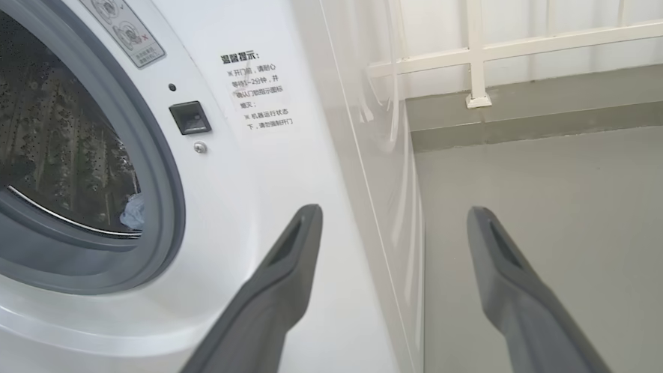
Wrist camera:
- front-most of the point at (303, 58), the white railing located at (579, 38): The point at (303, 58)
- front-most of the point at (337, 151), the point at (395, 146): The point at (337, 151)
- front-most of the point at (331, 170), the point at (109, 150): The point at (331, 170)
- front-most of the point at (452, 1), the point at (653, 345): The point at (653, 345)
- 3D distance between the point at (395, 146) and the white railing located at (579, 38): 73.2 centimeters
- 3D dist the point at (653, 345) to the point at (331, 170): 53.3 centimeters
